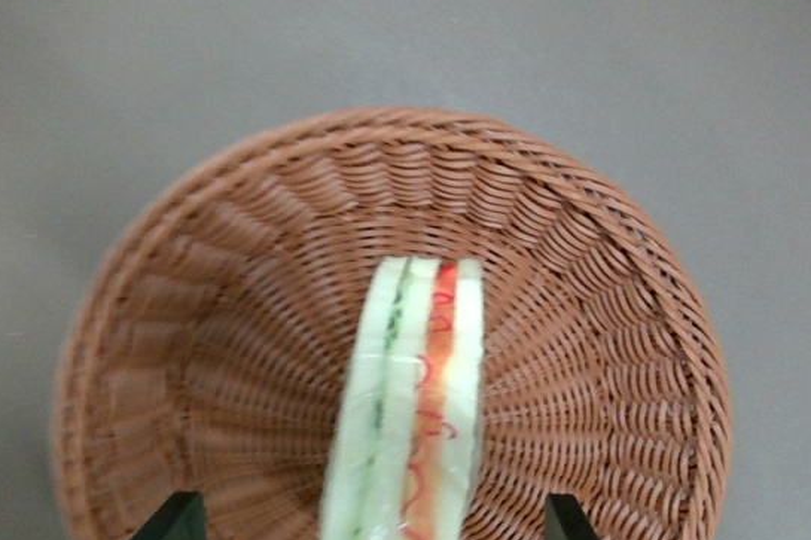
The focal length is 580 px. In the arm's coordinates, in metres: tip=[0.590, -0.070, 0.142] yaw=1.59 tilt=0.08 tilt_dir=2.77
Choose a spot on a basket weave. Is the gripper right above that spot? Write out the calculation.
Basket weave: at (201, 369)
Where the gripper would land: (383, 460)
Error right in the image ≈ -0.092 m
Error up in the image ≈ 0.017 m
Image right, in the arm's axes = (cos(yaw), sin(yaw)) = (cos(1.59), sin(1.59)) = (-0.019, 1.000)
Image up, in the arm's axes = (-sin(yaw), cos(yaw)) = (-1.000, -0.019)
Move = error right × image right + error up × image up = -0.092 × (-0.019, 1.000) + 0.017 × (-1.000, -0.019) = (-0.015, -0.092) m
New position = tip + move = (0.590, -0.070) + (-0.015, -0.092) = (0.575, -0.162) m
Distance to move = √((-0.015)² + (-0.092)²) = 0.093 m
Lined up (within 0.02 m)? 0.093 ≥ 0.02, so no
